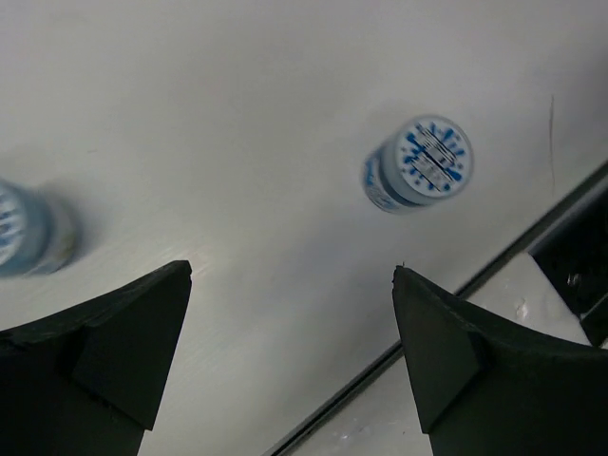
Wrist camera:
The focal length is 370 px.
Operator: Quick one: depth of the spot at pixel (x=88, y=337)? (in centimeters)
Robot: 8.1 cm.
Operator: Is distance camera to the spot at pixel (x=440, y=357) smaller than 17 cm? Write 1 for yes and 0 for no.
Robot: 1
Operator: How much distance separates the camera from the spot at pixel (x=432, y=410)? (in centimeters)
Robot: Its depth is about 10.2 cm.
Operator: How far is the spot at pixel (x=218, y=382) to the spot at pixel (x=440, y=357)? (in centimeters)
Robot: It comes to 24.8 cm.
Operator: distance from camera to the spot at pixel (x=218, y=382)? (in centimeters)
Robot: Estimated at 30.3 cm.
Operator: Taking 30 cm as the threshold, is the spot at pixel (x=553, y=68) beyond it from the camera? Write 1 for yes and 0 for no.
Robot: 1
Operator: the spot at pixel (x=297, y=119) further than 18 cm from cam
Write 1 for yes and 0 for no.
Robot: 1
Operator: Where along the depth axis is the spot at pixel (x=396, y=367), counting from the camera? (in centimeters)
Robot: About 32.6 cm from the camera.
